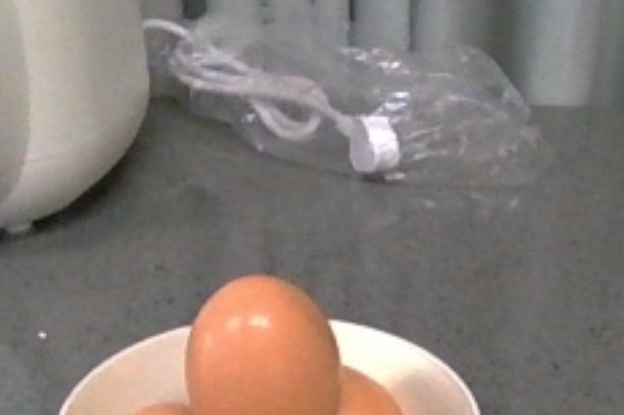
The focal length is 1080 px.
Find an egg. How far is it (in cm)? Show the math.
Position in the image: (261, 345)
Endpoints: (185, 372), (340, 372)
Size in pixels = 340 − 185 = 155 px
Actual size ≈ 4.1 cm
Depth = focal length × actual size / size in pixels = 1080 × 4.1 / 155 = 28.6 cm
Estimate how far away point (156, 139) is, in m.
0.655
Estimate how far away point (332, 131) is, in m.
0.606
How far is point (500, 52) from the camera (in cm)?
72.2
